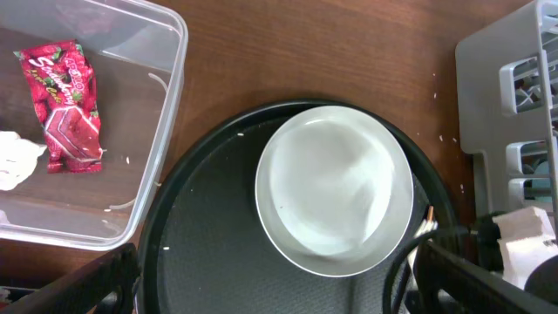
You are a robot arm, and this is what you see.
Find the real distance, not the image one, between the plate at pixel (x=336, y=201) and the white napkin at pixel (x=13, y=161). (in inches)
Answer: 12.5 inches
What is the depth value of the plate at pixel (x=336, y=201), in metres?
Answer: 0.329 metres
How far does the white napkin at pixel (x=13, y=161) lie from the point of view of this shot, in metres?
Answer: 0.253 metres
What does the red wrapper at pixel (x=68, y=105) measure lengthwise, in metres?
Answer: 0.130 metres
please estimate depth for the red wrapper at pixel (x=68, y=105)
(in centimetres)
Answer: 27.3 centimetres
